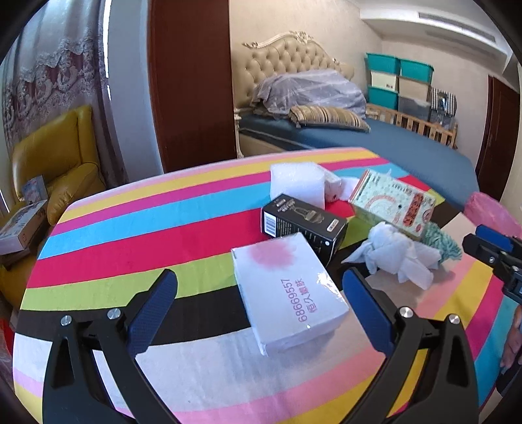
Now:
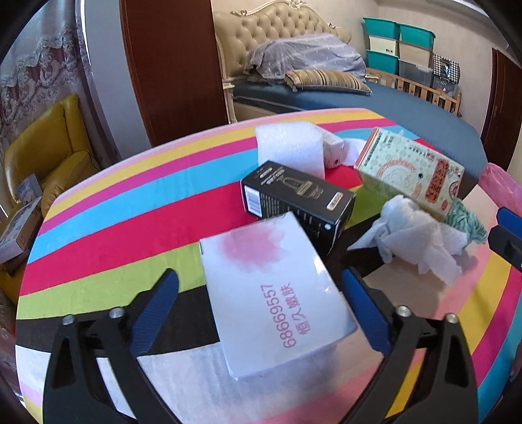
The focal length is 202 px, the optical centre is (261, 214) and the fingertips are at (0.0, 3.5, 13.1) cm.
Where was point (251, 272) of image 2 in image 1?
[273, 270]
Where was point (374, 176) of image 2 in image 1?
[363, 208]
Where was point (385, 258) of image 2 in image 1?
[371, 270]
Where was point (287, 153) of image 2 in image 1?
[296, 188]
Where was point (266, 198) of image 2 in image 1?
[281, 222]
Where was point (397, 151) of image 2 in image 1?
[382, 188]
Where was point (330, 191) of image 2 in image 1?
[329, 218]
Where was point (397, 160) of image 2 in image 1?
[382, 195]
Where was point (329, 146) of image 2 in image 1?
[329, 184]
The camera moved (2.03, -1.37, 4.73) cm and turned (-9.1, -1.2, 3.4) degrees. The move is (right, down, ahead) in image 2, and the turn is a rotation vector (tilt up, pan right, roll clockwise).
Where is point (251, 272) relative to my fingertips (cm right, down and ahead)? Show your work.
Same point in image 1: (273, 270)
Lens distortion: small
With the camera's turn undone = (273, 270) rotated by (9.1, 1.2, -3.4) degrees = (279, 236)
Shift in y = 236 - 272 = -36 px
Pixels from centre = 236 - 214 = 22 px
Depth = (focal length × move down - pixels from centre × move ahead) / shift = (202 × (-1.37) - 22 × 4.73) / (-36) = (-276.74 - 104.06) / (-36) = -380.8 / (-36) = 10.6 cm
Right of the camera = (x - centre x) × depth / focal length = (251 - 261) × 10.6 / 202 = -0.5 cm
Down from the camera = (y - centre y) × depth / focal length = (272 - 214) × 10.6 / 202 = 3.0 cm
From the fingertips = (right, down, depth) - fingertips = (-0.5, 3.0, 10.6) - (0.0, 3.5, 13.1) = (-0.5, -0.5, -2.5) cm
Between the fingers? yes
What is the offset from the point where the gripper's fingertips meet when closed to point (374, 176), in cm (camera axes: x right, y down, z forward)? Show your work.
Same point in image 1: (363, 208)
Lens distortion: too large to triangulate
Depth ≈ 15.1 cm
Right of the camera ≈ 9.6 cm
Down from the camera ≈ -3.3 cm
From the fingertips = (right, down, depth) - fingertips = (9.6, -3.3, 15.1) - (0.0, 3.5, 13.1) = (9.6, -6.8, 2.0) cm
Between the fingers? no
